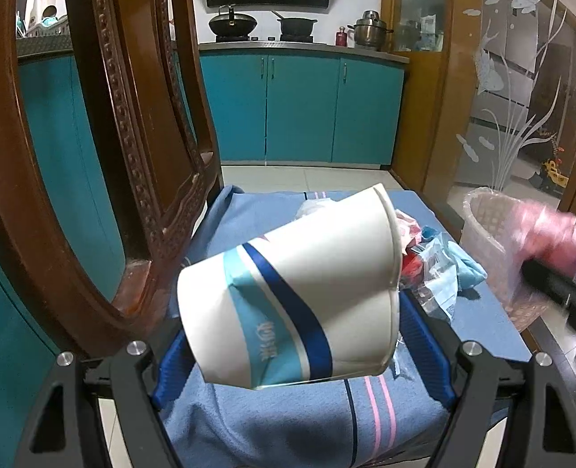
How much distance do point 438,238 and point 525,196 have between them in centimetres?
70.1

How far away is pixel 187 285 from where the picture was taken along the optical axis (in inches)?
3.67

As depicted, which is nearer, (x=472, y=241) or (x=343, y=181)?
(x=472, y=241)

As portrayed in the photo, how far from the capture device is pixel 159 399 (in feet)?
0.194

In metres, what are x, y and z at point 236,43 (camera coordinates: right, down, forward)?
(-0.307, -1.059, 1.252)

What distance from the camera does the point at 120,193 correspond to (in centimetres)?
19.0

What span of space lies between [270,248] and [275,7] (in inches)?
83.76

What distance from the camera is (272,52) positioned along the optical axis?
130.6 centimetres

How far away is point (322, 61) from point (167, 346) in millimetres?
1643

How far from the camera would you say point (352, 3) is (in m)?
1.467

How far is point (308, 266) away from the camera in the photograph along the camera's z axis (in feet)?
0.278

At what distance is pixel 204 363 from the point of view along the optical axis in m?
0.084

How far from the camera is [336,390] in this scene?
0.215 meters

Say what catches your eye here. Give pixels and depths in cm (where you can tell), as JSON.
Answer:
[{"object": "frosted glass door", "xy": [520, 67]}, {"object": "paper cup", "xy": [296, 296], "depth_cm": 8.5}, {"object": "wok", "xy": [231, 25], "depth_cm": 128.5}]

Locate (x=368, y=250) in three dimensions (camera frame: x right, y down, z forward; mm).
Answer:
(25, 5, 84)

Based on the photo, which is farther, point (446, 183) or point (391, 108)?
point (391, 108)

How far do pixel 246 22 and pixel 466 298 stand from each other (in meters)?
1.791

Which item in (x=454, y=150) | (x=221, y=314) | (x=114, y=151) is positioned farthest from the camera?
(x=454, y=150)
